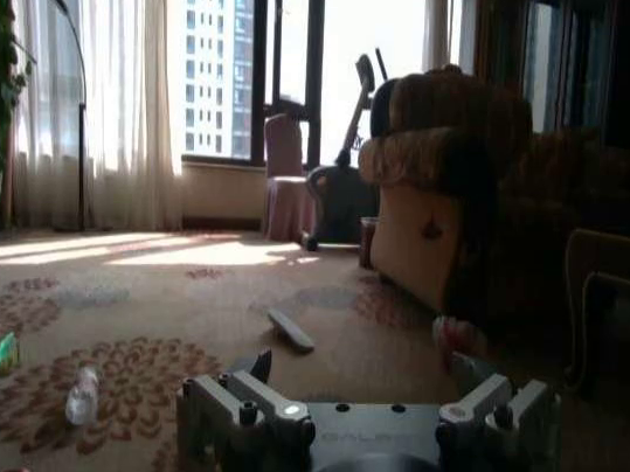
viewer distance to the spot at pixel [74, 168] (meters): 3.46
camera-to-spot at pixel [480, 310] distance (meters): 1.61
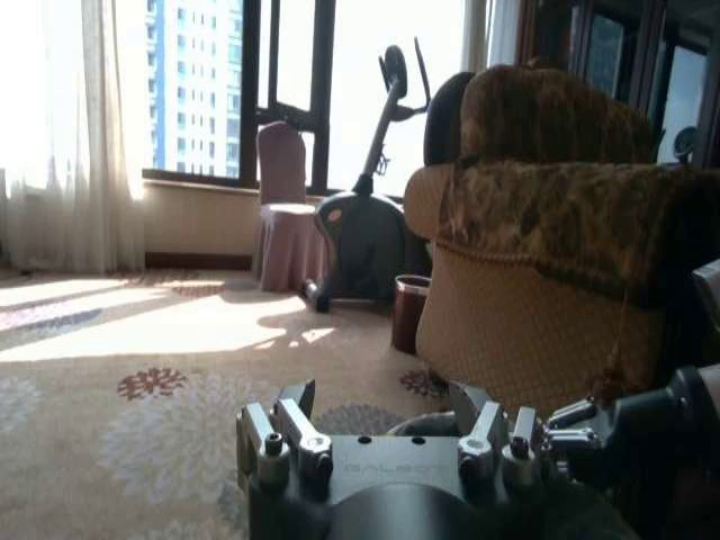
viewer distance to the spot at pixel [421, 100] (meters): 2.57
camera-to-spot at pixel [543, 279] distance (meters): 1.02
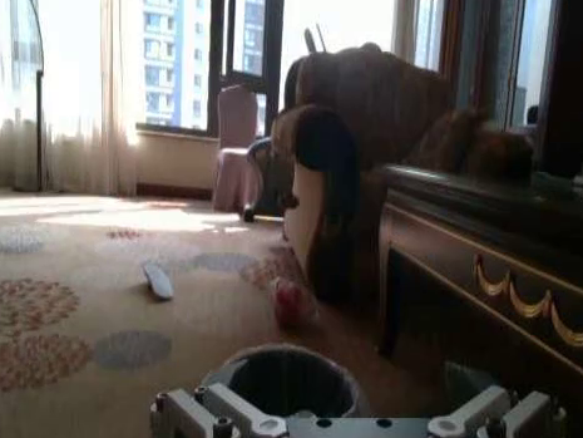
viewer distance to the spot at pixel [409, 173] (meters): 1.21
camera-to-spot at pixel [574, 279] distance (meters): 0.61
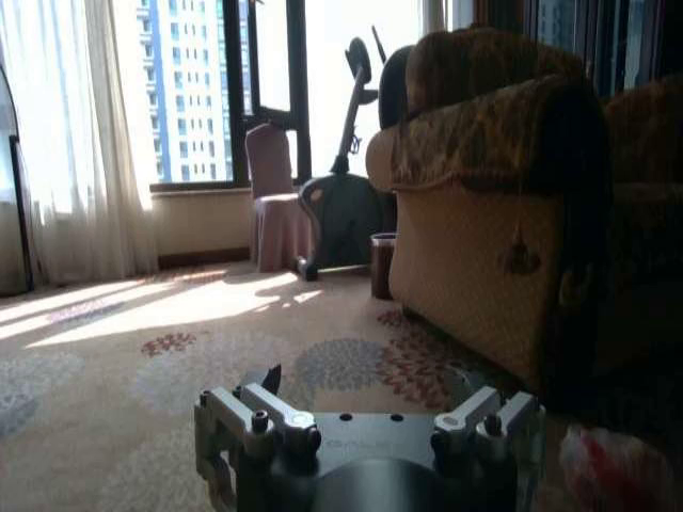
viewer distance to the spot at pixel [525, 212] (meters): 0.97
camera-to-spot at pixel [295, 250] distance (meters): 2.71
